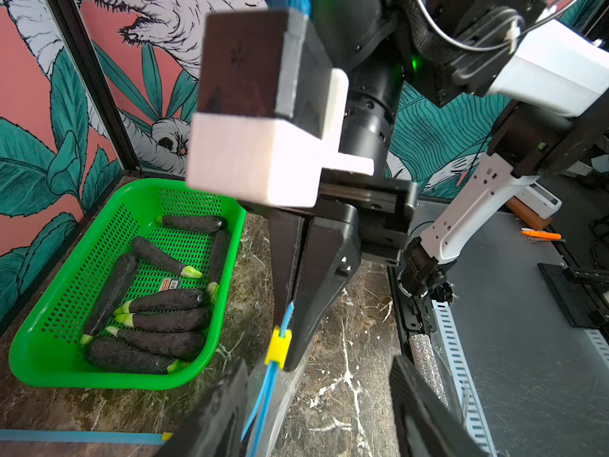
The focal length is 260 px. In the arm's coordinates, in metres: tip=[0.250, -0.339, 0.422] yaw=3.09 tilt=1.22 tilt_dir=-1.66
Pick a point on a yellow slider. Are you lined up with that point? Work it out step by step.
Yellow slider: pixel (278, 348)
Spot straight below the gripper: (287, 452)
Offset right in the image ≈ -0.016 m
Offset up in the image ≈ 0.014 m
Image right, in the arm's axes = (cos(yaw), sin(yaw)) = (cos(3.09), sin(3.09)) = (-0.999, 0.052)
Image up, in the arm's axes = (-sin(yaw), cos(yaw)) = (-0.052, -0.999)
Move = offset right × image right + offset up × image up = -0.016 × (-0.999, 0.052) + 0.014 × (-0.052, -0.999) = (0.015, -0.015) m
New position = tip + move = (0.250, -0.339) + (0.015, -0.015) = (0.265, -0.354) m
Length of the move = √(0.015² + (-0.015)²) = 0.021 m
Lined up (within 0.02 m)? 0.021 ≥ 0.02, so no
